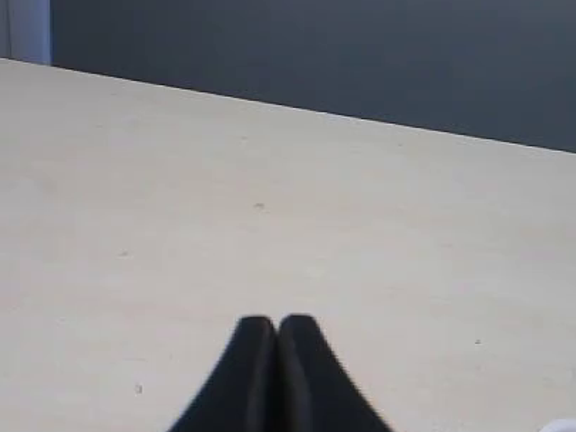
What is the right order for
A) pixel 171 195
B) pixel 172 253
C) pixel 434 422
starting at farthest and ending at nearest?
pixel 171 195
pixel 172 253
pixel 434 422

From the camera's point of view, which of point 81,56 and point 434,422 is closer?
point 434,422

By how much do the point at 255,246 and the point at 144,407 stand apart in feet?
0.530

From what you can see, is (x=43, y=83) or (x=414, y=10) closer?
(x=43, y=83)

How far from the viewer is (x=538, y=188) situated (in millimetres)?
633

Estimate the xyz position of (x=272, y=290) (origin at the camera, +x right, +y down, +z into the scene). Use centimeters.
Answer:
(-1.0, 4.8, 45.3)

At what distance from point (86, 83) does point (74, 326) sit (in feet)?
1.163

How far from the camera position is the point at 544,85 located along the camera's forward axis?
37.27 inches

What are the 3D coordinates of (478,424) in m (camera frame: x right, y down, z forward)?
(0.101, 0.110, 0.384)

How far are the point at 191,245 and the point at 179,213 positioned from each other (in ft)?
0.128

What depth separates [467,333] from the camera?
44.8 cm

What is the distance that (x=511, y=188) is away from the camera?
626 millimetres

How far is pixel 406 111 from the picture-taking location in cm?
99.1

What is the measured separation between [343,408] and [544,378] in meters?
0.373

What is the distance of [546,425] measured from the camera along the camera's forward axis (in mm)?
387

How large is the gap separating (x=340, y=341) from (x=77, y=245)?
0.184 metres

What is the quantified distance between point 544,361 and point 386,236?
0.468 ft

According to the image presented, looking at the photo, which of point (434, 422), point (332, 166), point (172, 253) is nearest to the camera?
point (434, 422)

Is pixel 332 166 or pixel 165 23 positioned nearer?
pixel 332 166

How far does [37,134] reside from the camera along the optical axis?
0.582 m

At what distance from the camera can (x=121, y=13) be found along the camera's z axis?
0.952m

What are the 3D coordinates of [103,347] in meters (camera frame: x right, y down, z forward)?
(-0.102, 0.072, 0.388)

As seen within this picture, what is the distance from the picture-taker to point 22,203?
0.493m
